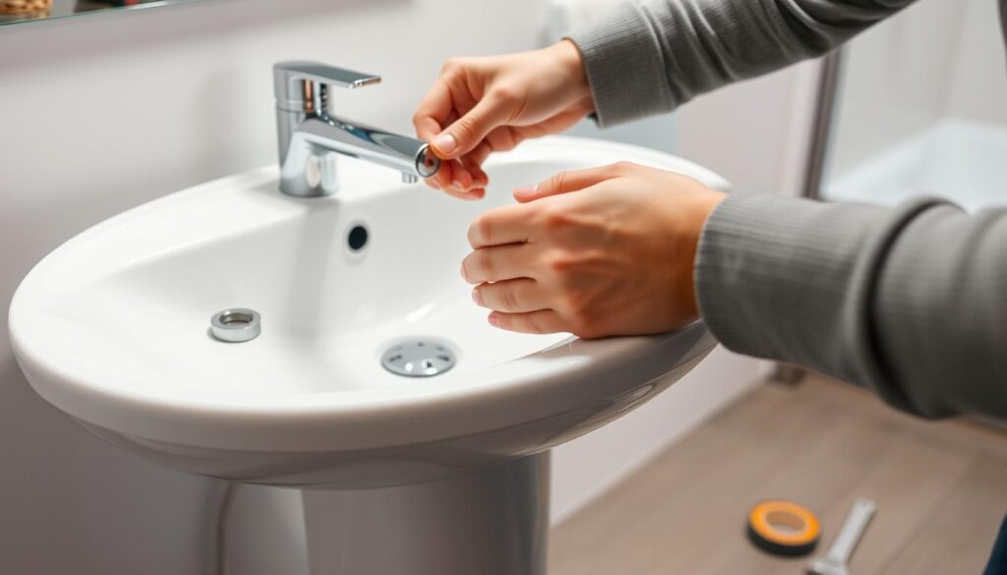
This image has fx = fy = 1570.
Query: Please report the distance between the lens and the sink rim @ (361, 404).
Result: The camera is 99.3 centimetres from the sink rim @ (361, 404).
Query: How far away does the chrome fitting on sink @ (333, 132) sit from the point where this was shot?
Result: It's roughly 131.9 centimetres from the lens.
